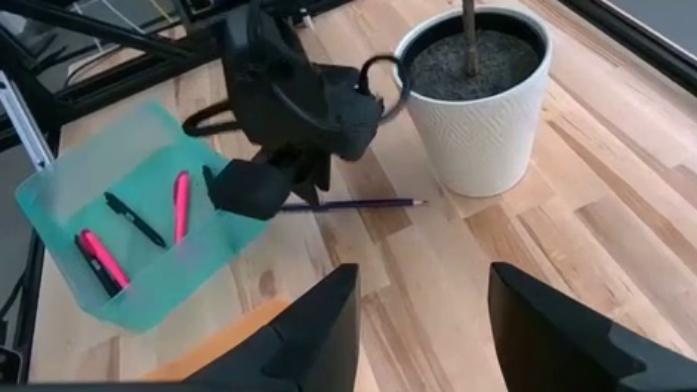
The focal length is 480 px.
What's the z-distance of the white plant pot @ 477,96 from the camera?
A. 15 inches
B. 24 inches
A
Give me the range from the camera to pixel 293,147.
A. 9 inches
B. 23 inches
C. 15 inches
C
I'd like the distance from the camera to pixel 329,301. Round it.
3 inches
